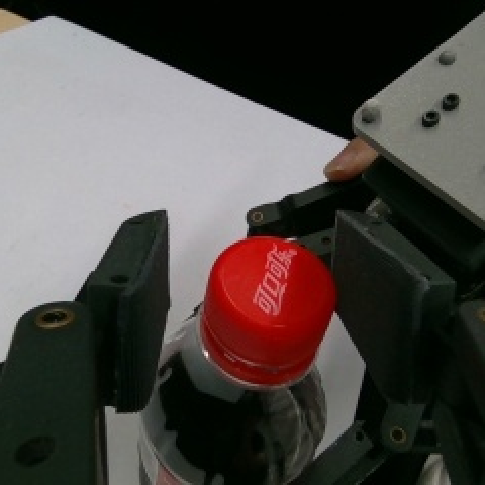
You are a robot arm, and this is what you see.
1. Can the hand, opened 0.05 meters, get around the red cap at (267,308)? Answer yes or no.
Yes
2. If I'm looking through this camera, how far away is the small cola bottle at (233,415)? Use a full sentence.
From the viewpoint of this photo, the small cola bottle at (233,415) is 4.8 inches away.
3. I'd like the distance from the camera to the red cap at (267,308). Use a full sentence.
The range from the camera to the red cap at (267,308) is 4.2 inches.
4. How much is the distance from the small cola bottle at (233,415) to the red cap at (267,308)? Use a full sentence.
The small cola bottle at (233,415) and the red cap at (267,308) are 1.4 inches apart.
